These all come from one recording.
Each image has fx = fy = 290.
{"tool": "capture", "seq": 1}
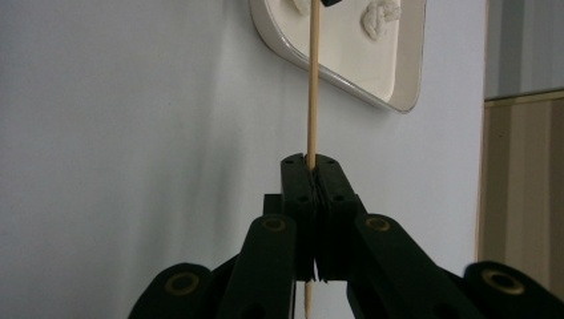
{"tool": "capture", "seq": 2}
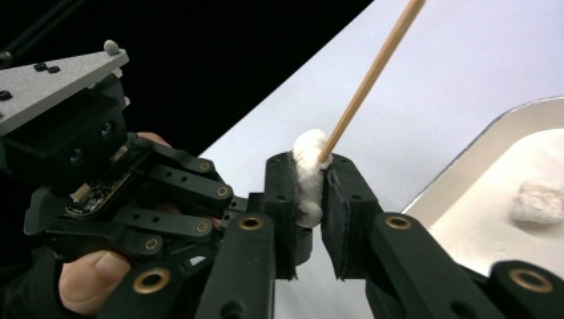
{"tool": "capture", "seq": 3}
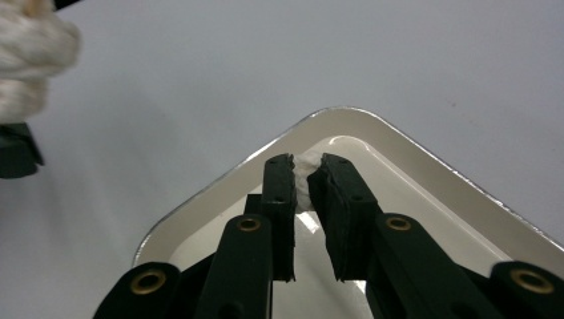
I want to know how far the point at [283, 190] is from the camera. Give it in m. It's about 0.081 m away.
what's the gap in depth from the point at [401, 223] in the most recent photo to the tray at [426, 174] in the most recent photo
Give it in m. Just about 0.072 m.
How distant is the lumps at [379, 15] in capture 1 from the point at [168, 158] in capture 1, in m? Around 0.164 m.
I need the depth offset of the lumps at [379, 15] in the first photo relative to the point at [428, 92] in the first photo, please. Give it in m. Something like -0.078 m.
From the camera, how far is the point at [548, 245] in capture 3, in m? Somewhere near 0.110 m.
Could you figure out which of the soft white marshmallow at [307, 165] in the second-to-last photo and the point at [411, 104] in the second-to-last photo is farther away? The point at [411, 104] in the second-to-last photo is the more distant one.
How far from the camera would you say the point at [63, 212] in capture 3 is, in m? The depth is 0.179 m.
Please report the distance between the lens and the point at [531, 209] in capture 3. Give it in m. I'd say 0.135 m.
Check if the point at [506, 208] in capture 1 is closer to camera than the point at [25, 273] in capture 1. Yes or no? no
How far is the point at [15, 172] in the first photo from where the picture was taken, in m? The depth is 0.081 m.
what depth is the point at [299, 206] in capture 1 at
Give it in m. Its depth is about 0.075 m.
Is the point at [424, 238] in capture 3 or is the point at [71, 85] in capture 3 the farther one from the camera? The point at [71, 85] in capture 3 sits farther back.
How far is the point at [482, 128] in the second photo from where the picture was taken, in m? Estimated at 0.195 m.
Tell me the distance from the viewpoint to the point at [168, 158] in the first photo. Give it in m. The camera is 0.110 m from the point at [168, 158] in the first photo.
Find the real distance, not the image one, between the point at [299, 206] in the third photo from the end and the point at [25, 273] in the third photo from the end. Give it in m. I get 0.081 m.
